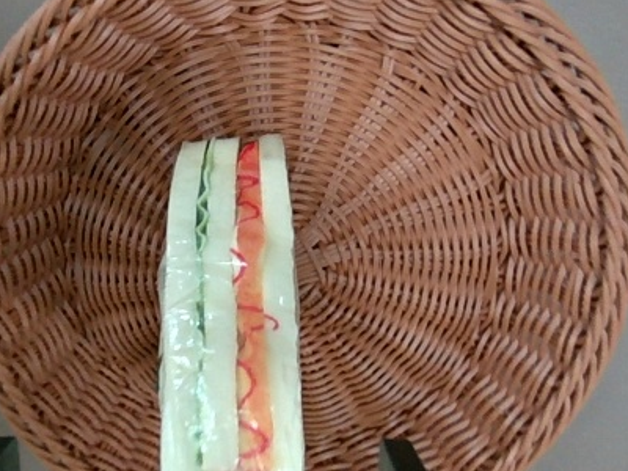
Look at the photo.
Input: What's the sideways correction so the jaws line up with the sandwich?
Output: right by 6 mm
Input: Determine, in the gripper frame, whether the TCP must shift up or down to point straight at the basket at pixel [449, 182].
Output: up
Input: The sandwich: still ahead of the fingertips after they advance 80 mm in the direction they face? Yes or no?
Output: no
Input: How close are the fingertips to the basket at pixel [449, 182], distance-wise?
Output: 185 mm
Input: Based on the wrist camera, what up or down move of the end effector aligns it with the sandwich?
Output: up by 12 mm
